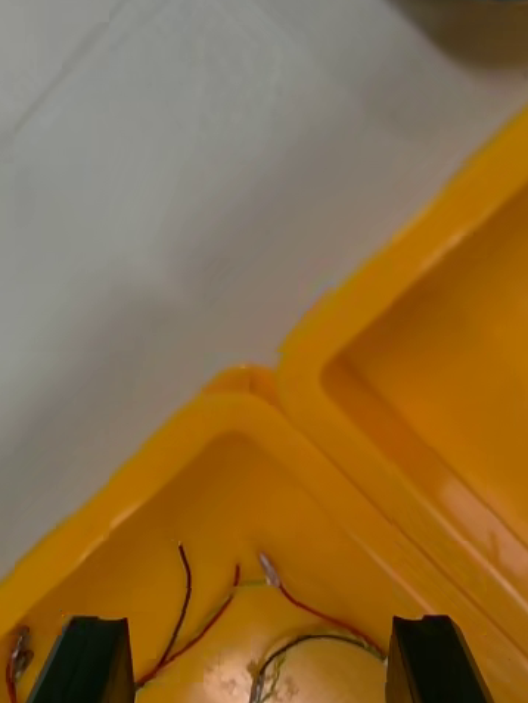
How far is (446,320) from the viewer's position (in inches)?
10.09

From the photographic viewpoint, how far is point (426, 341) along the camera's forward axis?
25.9 centimetres

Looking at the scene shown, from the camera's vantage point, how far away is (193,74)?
24.3cm

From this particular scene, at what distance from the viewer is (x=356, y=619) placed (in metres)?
0.290

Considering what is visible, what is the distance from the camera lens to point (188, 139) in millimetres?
248

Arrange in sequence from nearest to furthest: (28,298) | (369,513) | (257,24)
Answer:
(369,513) < (257,24) < (28,298)

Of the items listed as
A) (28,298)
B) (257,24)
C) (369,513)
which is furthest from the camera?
(28,298)

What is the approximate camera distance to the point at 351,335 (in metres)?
0.195

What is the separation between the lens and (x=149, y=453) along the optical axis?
0.211m

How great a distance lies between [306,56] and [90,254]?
0.126 m

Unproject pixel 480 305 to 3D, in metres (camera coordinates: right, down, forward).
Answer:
(0.094, -0.020, 0.254)

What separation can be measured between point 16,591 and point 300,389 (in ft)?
0.463

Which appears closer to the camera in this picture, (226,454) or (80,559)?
(80,559)

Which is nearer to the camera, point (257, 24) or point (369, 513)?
point (369, 513)

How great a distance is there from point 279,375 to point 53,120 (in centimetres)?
15.4

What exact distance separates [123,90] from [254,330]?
0.386 feet

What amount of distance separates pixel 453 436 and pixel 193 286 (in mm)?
137

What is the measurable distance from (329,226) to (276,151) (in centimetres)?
3.9

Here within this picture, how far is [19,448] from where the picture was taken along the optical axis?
11.32 inches

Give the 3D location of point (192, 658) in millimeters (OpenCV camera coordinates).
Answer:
(-38, 162, 304)

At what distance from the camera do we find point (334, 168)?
0.249 m

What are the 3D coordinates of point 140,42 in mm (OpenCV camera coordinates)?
(-52, -130, 242)

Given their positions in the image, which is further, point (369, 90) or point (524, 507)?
point (524, 507)
